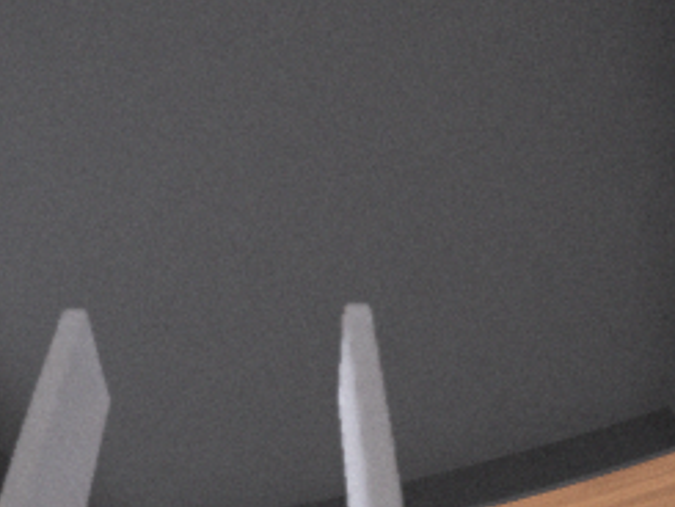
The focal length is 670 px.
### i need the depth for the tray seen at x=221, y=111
around 16.2 cm

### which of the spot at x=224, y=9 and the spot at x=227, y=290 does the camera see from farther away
the spot at x=227, y=290

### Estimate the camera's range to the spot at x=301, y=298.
around 19.3 cm

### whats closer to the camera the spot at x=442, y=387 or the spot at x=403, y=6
the spot at x=403, y=6

